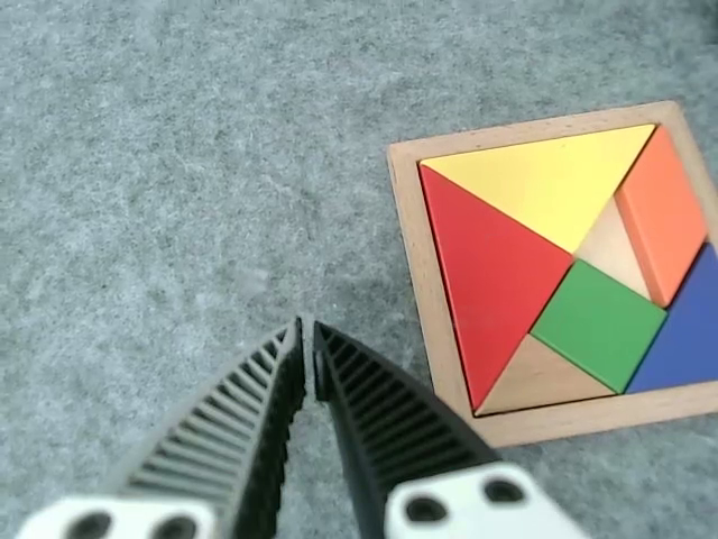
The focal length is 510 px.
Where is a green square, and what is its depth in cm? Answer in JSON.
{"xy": [597, 322], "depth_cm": 17.8}
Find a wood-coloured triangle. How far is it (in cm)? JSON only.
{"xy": [607, 249], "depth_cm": 18.6}
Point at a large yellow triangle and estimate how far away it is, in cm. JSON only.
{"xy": [554, 184], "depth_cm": 19.4}
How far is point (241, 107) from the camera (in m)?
0.21
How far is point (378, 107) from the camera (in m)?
0.21
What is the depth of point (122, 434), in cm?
17.2
